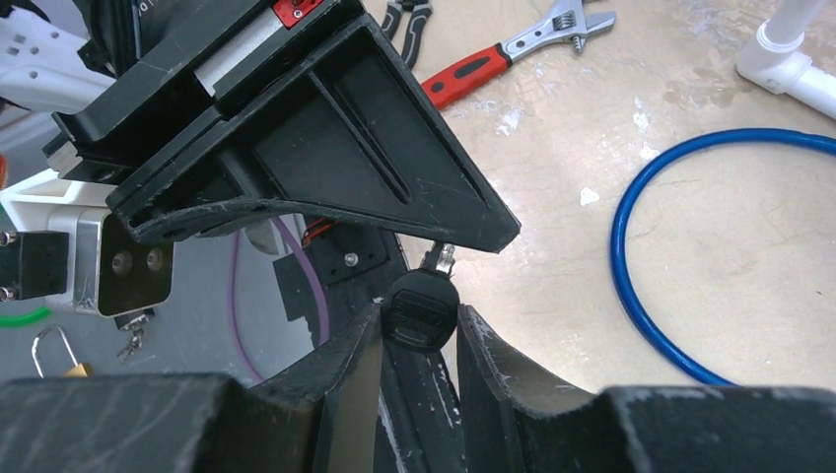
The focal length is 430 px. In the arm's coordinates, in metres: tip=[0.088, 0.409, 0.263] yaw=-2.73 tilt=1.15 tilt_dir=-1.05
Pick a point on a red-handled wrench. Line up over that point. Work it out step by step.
Red-handled wrench: pixel (564, 27)
Spot straight below the gripper: (420, 317)
Gap right in the image ≈ 0.096 m
Gap up in the image ≈ 0.324 m
Image right, in the arm's axes = (cos(yaw), sin(yaw)) = (cos(-2.73), sin(-2.73)) = (-0.916, -0.400)
Image up, in the arm's axes = (-sin(yaw), cos(yaw)) = (0.400, -0.916)
Move = gap right * image right + gap up * image up = 0.096 * (-0.916, -0.400) + 0.324 * (0.400, -0.916) = (0.042, -0.335) m
Target = tip + move = (0.088, 0.409) + (0.042, -0.335) = (0.130, 0.074) m
Length of the move = sqrt(0.042^2 + (-0.335)^2) = 0.338 m
Already lined up (within 0.02 m)? 0.338 >= 0.02, so no
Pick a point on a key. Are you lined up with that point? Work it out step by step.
Key: pixel (419, 309)
Spot straight below the gripper: (420, 317)
Gap right in the image ≈ 0.000 m
Gap up in the image ≈ 0.002 m
Image right, in the arm's axes = (cos(yaw), sin(yaw)) = (cos(-2.73), sin(-2.73)) = (-0.916, -0.400)
Image up, in the arm's axes = (-sin(yaw), cos(yaw)) = (0.400, -0.916)
Move = gap right * image right + gap up * image up = 0.000 * (-0.916, -0.400) + 0.002 * (0.400, -0.916) = (0.001, -0.002) m
Target = tip + move = (0.088, 0.409) + (0.001, -0.002) = (0.089, 0.407) m
Length of the move = sqrt(0.001^2 + (-0.002)^2) = 0.002 m
Lined up (within 0.02 m)? 0.002 < 0.02, so yes
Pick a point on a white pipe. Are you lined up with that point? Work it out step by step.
White pipe: pixel (773, 64)
Spot straight below the gripper: (420, 317)
Gap right in the image ≈ 0.255 m
Gap up in the image ≈ 0.234 m
Image right, in the arm's axes = (cos(yaw), sin(yaw)) = (cos(-2.73), sin(-2.73)) = (-0.916, -0.400)
Image up, in the arm's axes = (-sin(yaw), cos(yaw)) = (0.400, -0.916)
Move = gap right * image right + gap up * image up = 0.255 * (-0.916, -0.400) + 0.234 * (0.400, -0.916) = (-0.140, -0.316) m
Target = tip + move = (0.088, 0.409) + (-0.140, -0.316) = (-0.052, 0.093) m
Length of the move = sqrt((-0.140)^2 + (-0.316)^2) = 0.346 m
Lined up (within 0.02 m)? 0.346 >= 0.02, so no
